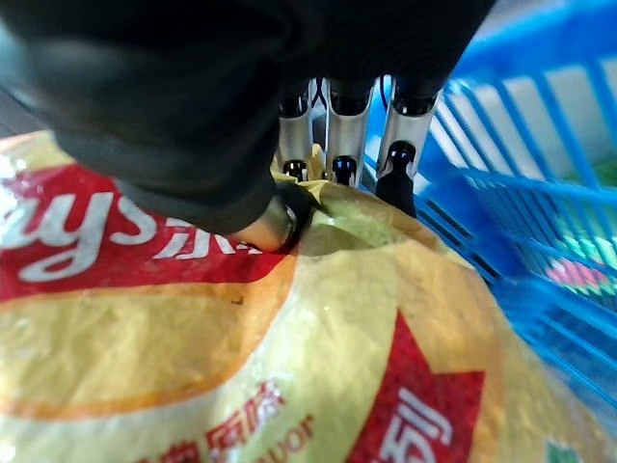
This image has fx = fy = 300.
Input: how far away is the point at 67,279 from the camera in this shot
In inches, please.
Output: 3 in
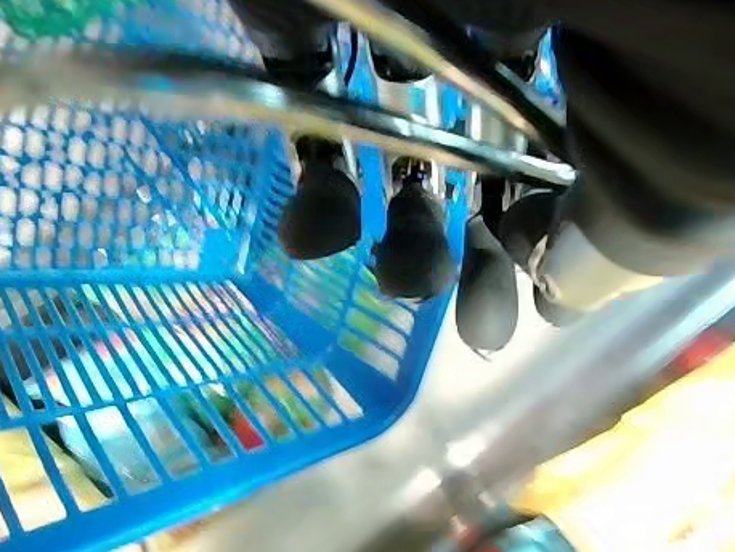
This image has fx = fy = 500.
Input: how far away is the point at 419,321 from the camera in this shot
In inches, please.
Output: 13 in
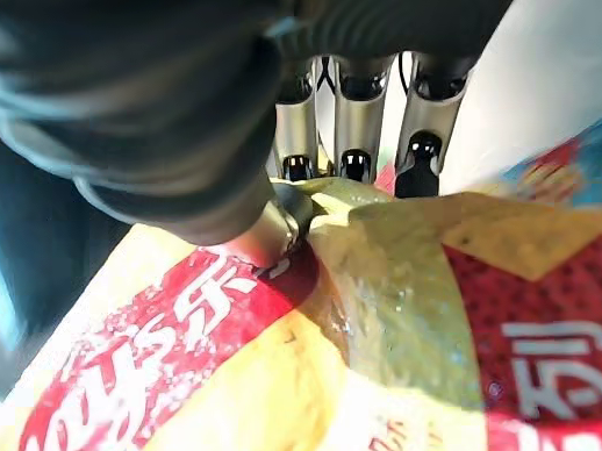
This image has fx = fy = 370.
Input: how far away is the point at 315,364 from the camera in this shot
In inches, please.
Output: 3 in
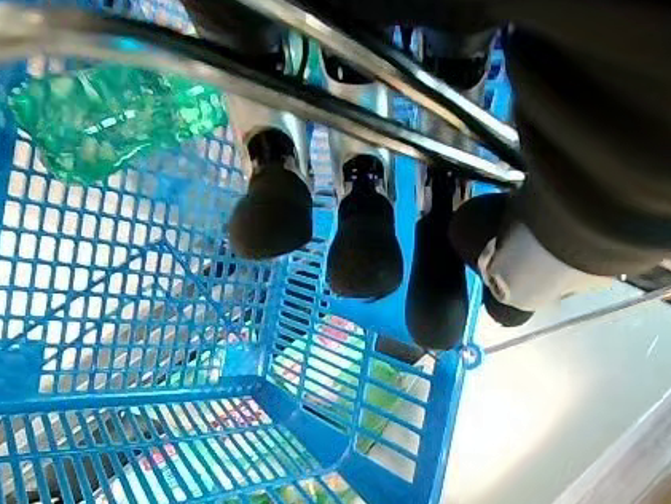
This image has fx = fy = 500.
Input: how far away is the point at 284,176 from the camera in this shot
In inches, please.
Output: 5 in
